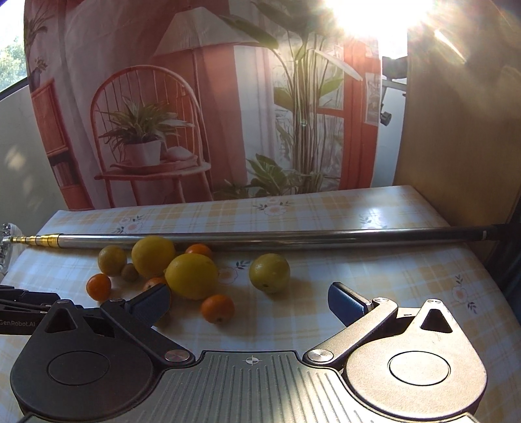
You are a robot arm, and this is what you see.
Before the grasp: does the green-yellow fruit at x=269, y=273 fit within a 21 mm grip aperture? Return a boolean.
False
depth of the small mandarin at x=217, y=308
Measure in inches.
Close to 9.6 in.
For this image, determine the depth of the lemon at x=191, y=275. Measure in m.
0.260 m, roughly.
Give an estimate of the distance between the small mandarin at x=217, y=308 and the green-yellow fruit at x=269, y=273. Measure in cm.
About 6.9 cm.
